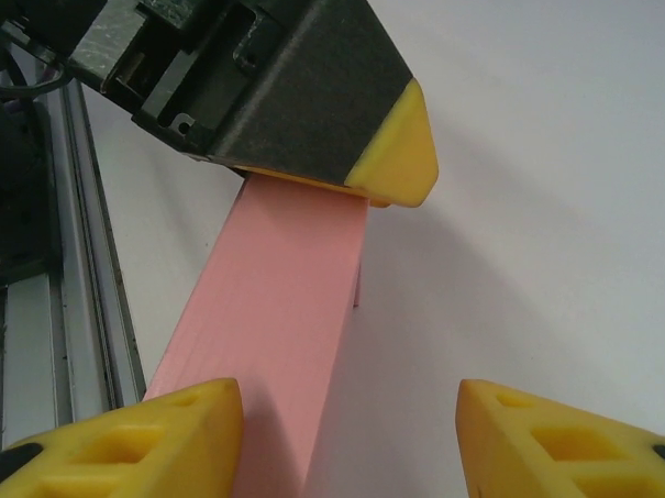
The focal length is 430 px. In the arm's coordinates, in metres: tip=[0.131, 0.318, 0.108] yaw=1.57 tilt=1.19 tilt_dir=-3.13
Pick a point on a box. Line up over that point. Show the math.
Box: at (281, 311)
Going straight down, the gripper lands at: (364, 494)
Offset right in the picture ≈ -0.018 m
Offset up in the picture ≈ 0.023 m
Picture right, in the arm's axes = (cos(yaw), sin(yaw)) = (cos(1.57), sin(1.57)) = (0.001, 1.000)
Picture up, in the arm's axes = (-sin(yaw), cos(yaw)) = (-1.000, 0.001)
Move = offset right × picture right + offset up × picture up = -0.018 × (0.001, 1.000) + 0.023 × (-1.000, 0.001) = (-0.023, -0.018) m
New position = tip + move = (0.131, 0.318) + (-0.023, -0.018) = (0.108, 0.300) m
Distance to move = √((-0.023)² + (-0.018)²) = 0.029 m
Lined up to begin with (within 0.02 m)? 0.029 ≥ 0.02, so no
